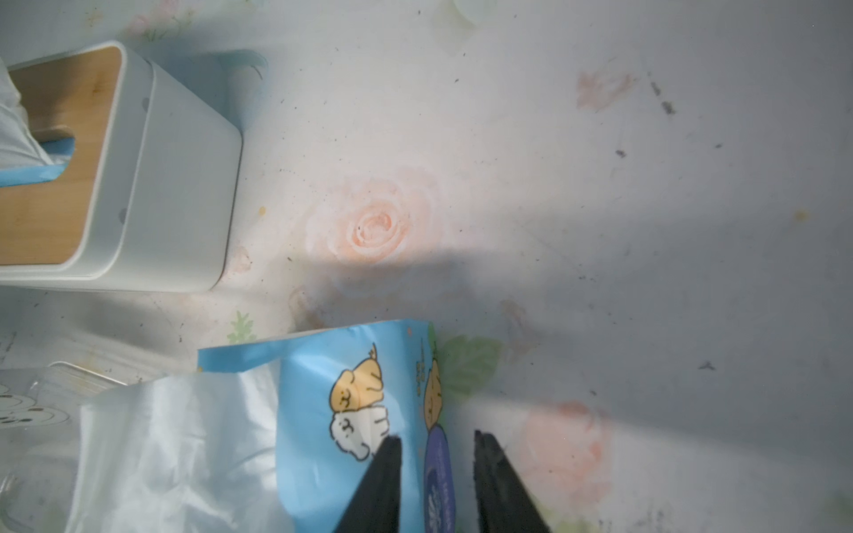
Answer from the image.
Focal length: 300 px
Tell me the horizontal and vertical moves to align the end effector with the white tissue sheet at pixel (179,435).
(1) right: 8 cm / up: 0 cm
(2) left: 8 cm / up: 0 cm
(2) left: 8 cm / up: 0 cm
